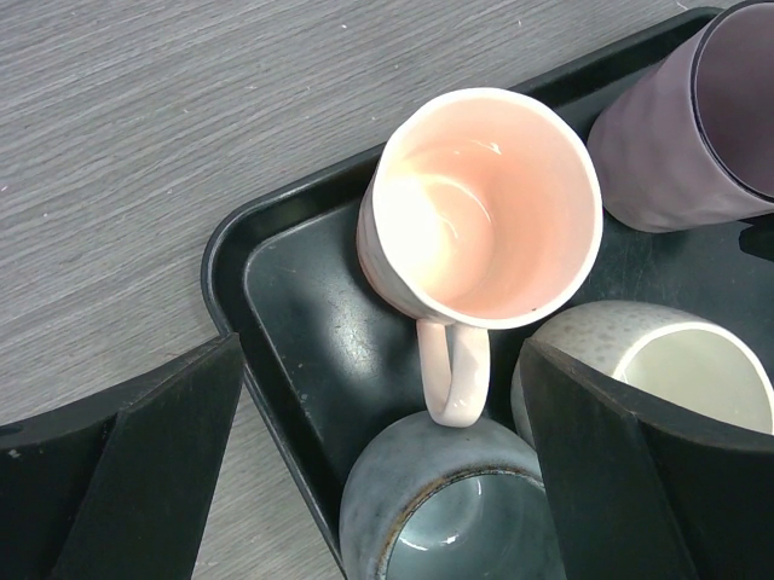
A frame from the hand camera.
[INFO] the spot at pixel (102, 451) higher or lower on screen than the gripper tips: lower
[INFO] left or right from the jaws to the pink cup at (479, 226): right
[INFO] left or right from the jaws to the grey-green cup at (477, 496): right
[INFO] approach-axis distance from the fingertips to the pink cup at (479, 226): 0.106 metres
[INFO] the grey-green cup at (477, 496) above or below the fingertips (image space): below
